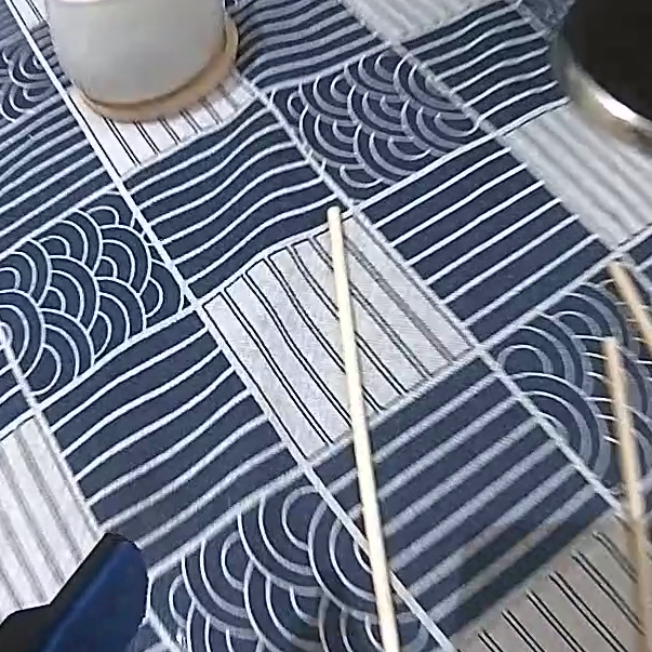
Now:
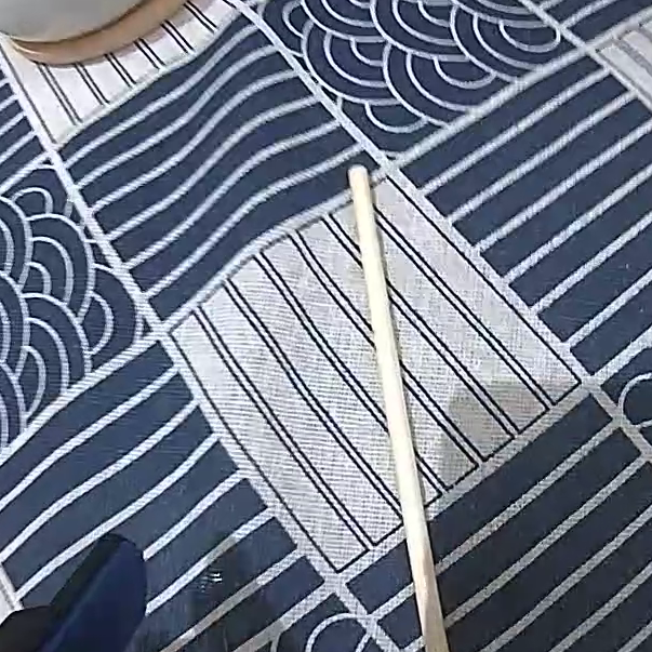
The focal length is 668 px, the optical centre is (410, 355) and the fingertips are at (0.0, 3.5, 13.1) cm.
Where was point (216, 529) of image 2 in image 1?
[228, 428]
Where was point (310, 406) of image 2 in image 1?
[295, 354]
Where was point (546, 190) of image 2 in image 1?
[459, 227]
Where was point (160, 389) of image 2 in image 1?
[195, 340]
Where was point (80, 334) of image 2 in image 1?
[139, 304]
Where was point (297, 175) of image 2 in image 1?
[293, 211]
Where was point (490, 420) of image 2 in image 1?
[412, 368]
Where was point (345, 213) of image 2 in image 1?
[323, 237]
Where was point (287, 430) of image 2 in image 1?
[279, 368]
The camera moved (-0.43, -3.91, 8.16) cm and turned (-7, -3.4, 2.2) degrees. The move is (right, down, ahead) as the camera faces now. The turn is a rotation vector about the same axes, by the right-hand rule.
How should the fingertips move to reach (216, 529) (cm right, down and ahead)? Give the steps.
Match in image 1: (228, 428)
Lens distortion: large, but it mostly cancels out here
With the camera's turn undone = (228, 428) rotated by (7, 3.4, -2.2) degrees = (272, 352)
Shift in y = 352 − 529 = -177 px
Pixels from centre = 352 − 355 = -3 px
Depth = (focal length × move down − pixels from centre × move ahead) / shift = (668 × (-3.91) − (-3) × 8.16) / (-177) = (-2611.88 − (-24.48)) / (-177) = -2587.4 / (-177) = 14.6 cm
Right of the camera ≈ -4.5 cm
Down from the camera ≈ 4.0 cm
Offset = (right, down, depth) − fingertips = (-4.5, 4.0, 14.6) − (0.0, 3.5, 13.1) = (-4.5, 0.5, 1.5) cm
Between the fingers? maybe
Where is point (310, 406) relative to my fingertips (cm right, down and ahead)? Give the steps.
Match in image 1: (295, 354)
Lens distortion: small
With the camera's turn undone = (295, 354) rotated by (7, 3.4, -2.2) degrees = (333, 276)
Shift in y = 276 − 406 = -130 px
Pixels from centre = 276 − 355 = -79 px
Depth = (focal length × move down − pixels from centre × move ahead) / shift = (668 × (-3.91) − (-79) × 8.16) / (-130) = (-2611.88 − (-644.64)) / (-130) = -1967.24 / (-130) = 15.1 cm
Right of the camera = (x − centre x) × depth / focal length = (310 − 410) × 15.1 / 668 = -2.3 cm
Down from the camera = (y − centre y) × depth / focal length = (406 − 355) × 15.1 / 668 = 1.2 cm
Offset = (right, down, depth) − fingertips = (-2.3, 1.2, 15.1) − (0.0, 3.5, 13.1) = (-2.3, -2.3, 2.0) cm
Between the fingers? no
